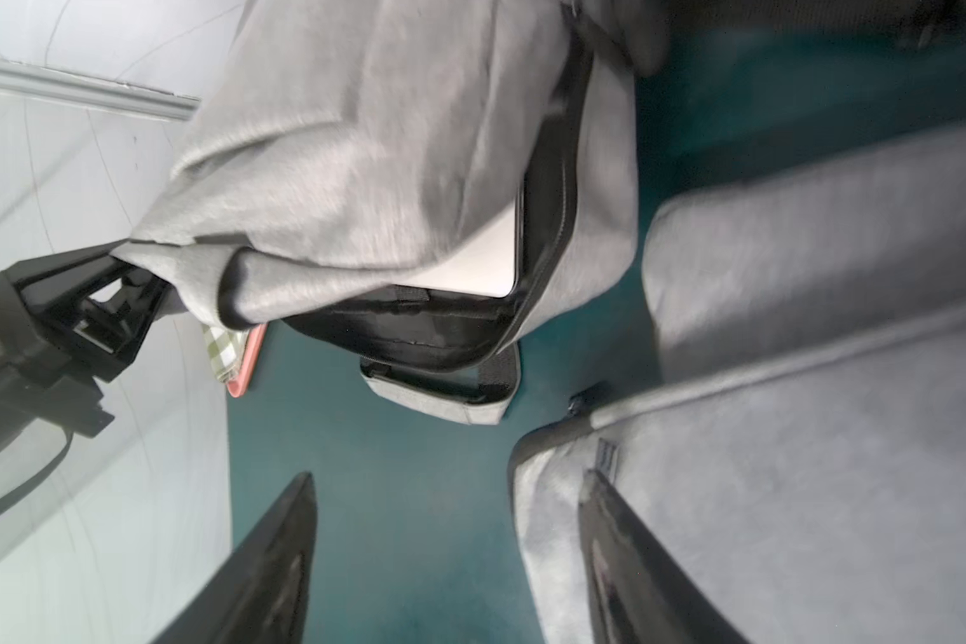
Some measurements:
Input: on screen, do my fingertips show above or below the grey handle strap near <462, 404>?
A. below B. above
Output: A
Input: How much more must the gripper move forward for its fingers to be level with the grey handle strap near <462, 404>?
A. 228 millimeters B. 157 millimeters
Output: B
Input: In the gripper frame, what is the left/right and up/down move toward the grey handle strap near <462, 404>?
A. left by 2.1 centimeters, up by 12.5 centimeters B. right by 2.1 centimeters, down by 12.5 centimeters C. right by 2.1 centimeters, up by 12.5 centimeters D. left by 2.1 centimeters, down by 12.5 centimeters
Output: B
